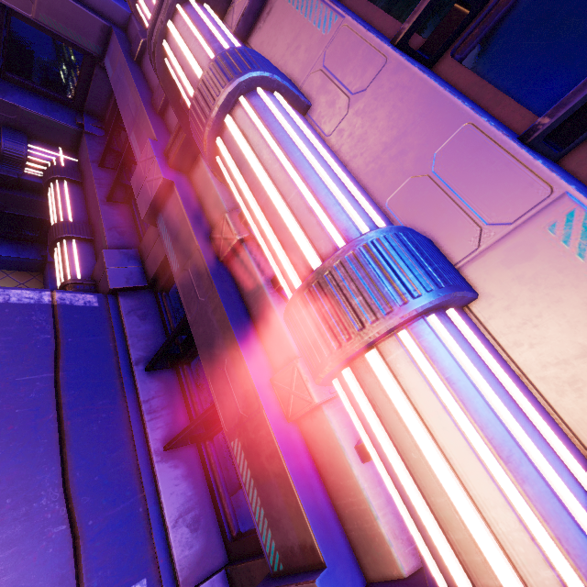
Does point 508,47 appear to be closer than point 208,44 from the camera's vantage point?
Yes

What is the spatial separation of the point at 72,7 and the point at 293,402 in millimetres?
8028

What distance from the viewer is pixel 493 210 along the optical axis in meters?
1.45

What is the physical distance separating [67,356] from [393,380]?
4.42 metres

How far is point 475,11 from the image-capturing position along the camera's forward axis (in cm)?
199

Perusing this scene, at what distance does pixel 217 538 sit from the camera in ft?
11.7

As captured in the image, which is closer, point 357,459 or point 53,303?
point 357,459

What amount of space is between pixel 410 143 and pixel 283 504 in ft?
8.80

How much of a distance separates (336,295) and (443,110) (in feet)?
4.14

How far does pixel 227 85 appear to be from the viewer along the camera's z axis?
1935mm

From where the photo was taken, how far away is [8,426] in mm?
3154

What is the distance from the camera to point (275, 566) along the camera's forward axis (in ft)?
7.50

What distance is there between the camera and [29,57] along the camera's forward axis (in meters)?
6.22

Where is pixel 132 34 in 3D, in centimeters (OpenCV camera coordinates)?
(-323, -520, 589)

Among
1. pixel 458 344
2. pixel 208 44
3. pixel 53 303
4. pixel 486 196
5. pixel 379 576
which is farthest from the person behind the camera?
pixel 53 303

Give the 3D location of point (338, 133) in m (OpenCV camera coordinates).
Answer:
(0.32, -1.14, 2.09)

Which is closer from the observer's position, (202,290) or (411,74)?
(411,74)

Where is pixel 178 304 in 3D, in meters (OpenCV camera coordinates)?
(-1.95, 0.18, 4.98)

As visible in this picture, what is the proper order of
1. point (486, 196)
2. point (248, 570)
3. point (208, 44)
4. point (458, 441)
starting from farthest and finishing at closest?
point (248, 570) → point (208, 44) → point (486, 196) → point (458, 441)

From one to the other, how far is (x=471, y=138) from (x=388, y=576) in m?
2.78

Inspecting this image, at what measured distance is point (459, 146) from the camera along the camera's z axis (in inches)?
61.5

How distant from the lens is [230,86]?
1.92 m

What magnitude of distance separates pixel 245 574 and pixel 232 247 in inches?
138
